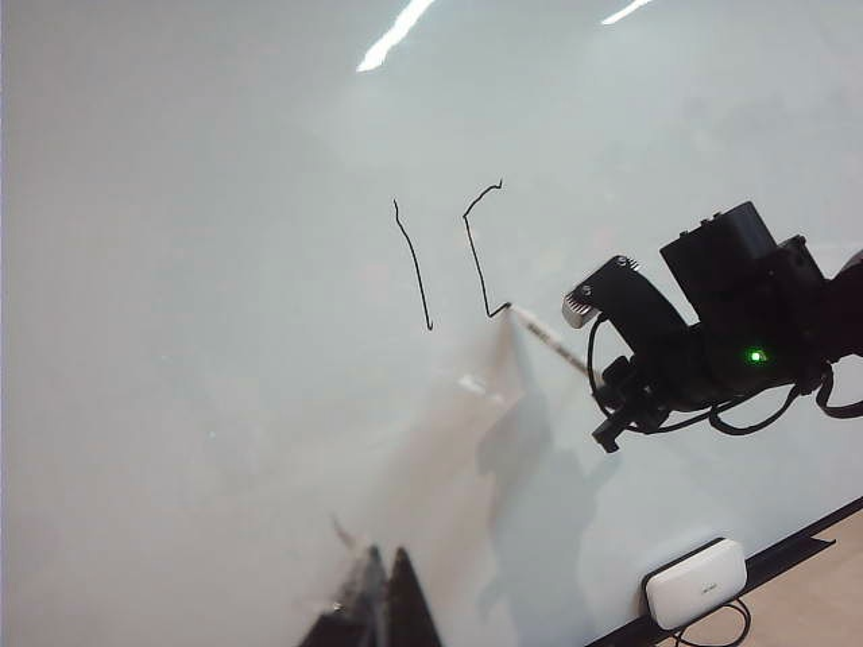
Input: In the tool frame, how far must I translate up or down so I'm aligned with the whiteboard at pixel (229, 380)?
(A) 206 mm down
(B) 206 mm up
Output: (A) 206 mm down
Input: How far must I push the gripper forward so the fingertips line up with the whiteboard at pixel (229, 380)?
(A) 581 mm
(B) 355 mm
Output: (B) 355 mm
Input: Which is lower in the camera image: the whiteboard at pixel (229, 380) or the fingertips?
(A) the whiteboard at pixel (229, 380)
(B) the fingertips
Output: (B) the fingertips
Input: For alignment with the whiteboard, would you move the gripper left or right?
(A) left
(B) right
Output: (A) left
